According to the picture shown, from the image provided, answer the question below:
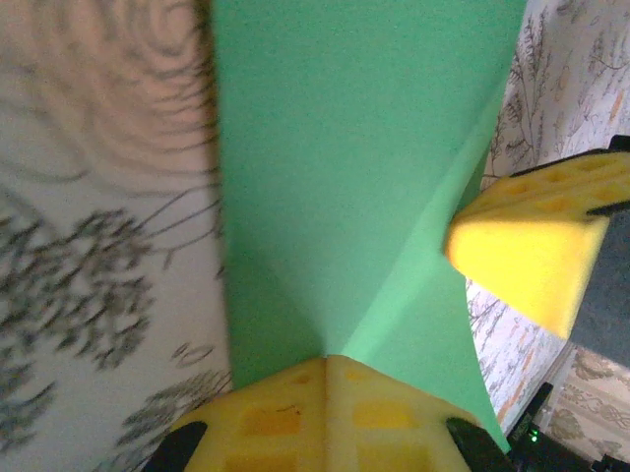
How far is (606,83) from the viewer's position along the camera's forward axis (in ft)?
0.672

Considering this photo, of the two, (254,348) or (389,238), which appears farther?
(389,238)

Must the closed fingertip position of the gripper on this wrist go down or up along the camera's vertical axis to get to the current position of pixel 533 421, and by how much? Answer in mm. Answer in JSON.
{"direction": "down", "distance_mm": 167}

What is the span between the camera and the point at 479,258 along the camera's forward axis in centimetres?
11.3

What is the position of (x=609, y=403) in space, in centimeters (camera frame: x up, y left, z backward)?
(-27.2, -47.5, -61.9)

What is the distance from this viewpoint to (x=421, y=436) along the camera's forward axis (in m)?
0.059

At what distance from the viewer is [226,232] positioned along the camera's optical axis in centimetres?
6.1

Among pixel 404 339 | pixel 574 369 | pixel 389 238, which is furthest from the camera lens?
pixel 574 369

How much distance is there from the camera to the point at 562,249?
9.5 centimetres

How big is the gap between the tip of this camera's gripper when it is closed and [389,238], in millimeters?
37

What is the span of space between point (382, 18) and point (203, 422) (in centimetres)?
7.7

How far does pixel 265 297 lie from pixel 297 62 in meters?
0.041

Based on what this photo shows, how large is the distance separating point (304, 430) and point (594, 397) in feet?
2.536

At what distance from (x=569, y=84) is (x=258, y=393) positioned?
175 mm

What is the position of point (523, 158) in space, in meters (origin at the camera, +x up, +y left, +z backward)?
(0.031, -0.080, -0.149)

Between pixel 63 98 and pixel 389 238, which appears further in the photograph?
pixel 389 238

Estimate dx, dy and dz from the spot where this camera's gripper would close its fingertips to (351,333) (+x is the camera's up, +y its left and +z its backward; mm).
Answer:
(10, -7, -4)

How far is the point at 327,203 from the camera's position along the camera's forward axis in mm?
75

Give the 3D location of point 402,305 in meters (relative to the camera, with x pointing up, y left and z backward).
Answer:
(-0.020, -0.024, -0.112)

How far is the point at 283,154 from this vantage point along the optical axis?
0.064 meters

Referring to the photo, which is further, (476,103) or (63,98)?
(476,103)

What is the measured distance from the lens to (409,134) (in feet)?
0.285

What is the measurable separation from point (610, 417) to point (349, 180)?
782mm

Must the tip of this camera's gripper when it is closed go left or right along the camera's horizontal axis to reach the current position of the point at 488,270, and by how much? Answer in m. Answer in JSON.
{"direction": "right", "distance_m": 0.048}

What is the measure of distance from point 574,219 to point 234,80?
86 mm

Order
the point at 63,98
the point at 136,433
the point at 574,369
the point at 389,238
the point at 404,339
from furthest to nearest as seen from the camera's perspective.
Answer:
the point at 574,369 → the point at 404,339 → the point at 389,238 → the point at 136,433 → the point at 63,98

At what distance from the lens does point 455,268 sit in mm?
132
